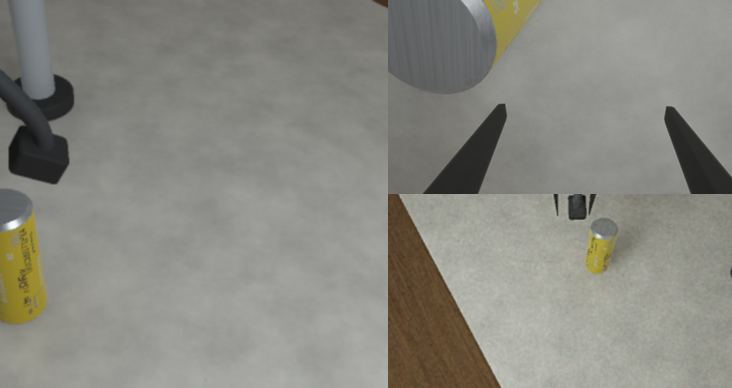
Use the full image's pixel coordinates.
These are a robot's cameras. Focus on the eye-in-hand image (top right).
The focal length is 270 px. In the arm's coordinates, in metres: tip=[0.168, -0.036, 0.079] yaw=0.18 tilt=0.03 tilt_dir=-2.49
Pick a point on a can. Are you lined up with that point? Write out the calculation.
Can: at (459, 13)
Where the gripper would land: (589, 11)
Gap right in the image ~ -0.044 m
Gap up in the image ~ 0.034 m
Image right, in the arm's axes = (cos(yaw), sin(yaw)) = (cos(0.18), sin(0.18)) = (0.984, 0.179)
Image up, in the arm's axes = (-sin(yaw), cos(yaw)) = (-0.179, 0.984)
Move = gap right * image right + gap up * image up = -0.044 * (0.984, 0.179) + 0.034 * (-0.179, 0.984) = (-0.049, 0.026) m
Goal = tip + move = (0.168, -0.036) + (-0.049, 0.026) = (0.119, -0.010) m
Distance to move = sqrt((-0.049)**2 + 0.026**2) = 0.055 m
Lined up (within 0.02 m)? 0.055 >= 0.02, so no
